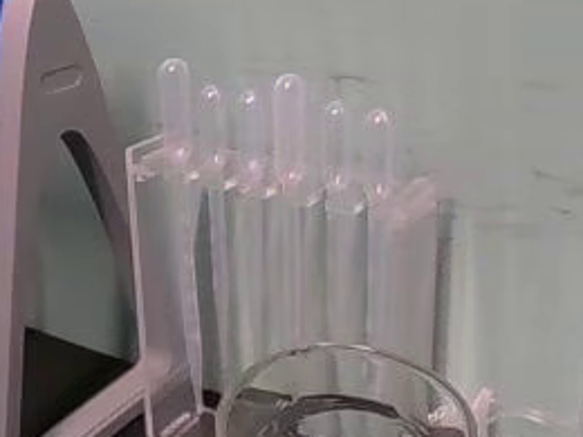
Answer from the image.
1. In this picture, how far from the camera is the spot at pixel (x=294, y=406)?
Estimated at 0.168 meters.
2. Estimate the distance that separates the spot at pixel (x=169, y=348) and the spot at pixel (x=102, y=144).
I get 0.121 meters.
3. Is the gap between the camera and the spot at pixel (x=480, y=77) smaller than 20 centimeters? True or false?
False.
